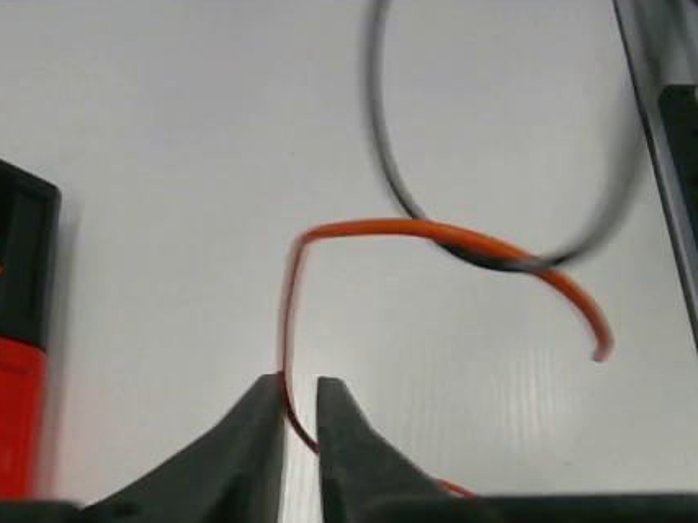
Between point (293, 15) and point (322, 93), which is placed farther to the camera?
point (293, 15)

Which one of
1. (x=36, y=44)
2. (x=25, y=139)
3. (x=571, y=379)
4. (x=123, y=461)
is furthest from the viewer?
(x=36, y=44)

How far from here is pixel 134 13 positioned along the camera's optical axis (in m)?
0.57

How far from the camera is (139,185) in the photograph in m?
0.45

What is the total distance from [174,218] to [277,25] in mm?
214

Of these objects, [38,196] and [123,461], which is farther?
[38,196]

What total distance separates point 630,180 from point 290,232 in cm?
22.9

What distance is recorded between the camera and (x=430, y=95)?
0.49 meters

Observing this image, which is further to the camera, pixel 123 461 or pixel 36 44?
pixel 36 44

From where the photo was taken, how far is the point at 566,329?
0.37 metres

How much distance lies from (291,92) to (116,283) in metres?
0.20

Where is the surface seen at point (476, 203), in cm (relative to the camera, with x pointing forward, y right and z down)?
(42.9, 8.4, -3.7)

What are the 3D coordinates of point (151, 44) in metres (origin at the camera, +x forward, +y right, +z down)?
(0.540, -0.165, -0.179)

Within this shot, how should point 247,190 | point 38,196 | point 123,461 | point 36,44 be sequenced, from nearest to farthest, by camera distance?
point 123,461 → point 38,196 → point 247,190 → point 36,44

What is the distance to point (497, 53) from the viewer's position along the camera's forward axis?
51.9cm

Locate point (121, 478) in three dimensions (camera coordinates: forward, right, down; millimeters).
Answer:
(324, -120, 114)

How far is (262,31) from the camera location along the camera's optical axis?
545 millimetres

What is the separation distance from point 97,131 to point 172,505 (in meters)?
0.46

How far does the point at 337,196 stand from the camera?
43.6 cm

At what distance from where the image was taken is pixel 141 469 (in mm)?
327

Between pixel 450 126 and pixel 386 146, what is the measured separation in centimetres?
4.9

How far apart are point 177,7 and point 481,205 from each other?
1.087 feet

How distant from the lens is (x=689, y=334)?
36.7cm
